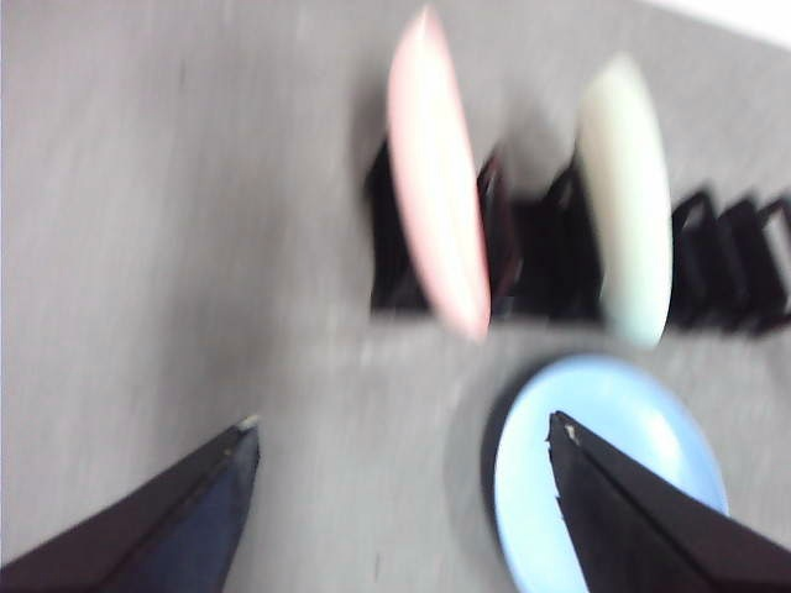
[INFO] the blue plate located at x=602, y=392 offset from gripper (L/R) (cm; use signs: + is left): -15.9
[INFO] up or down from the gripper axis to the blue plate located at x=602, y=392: down
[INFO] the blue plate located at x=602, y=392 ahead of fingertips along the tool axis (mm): 296
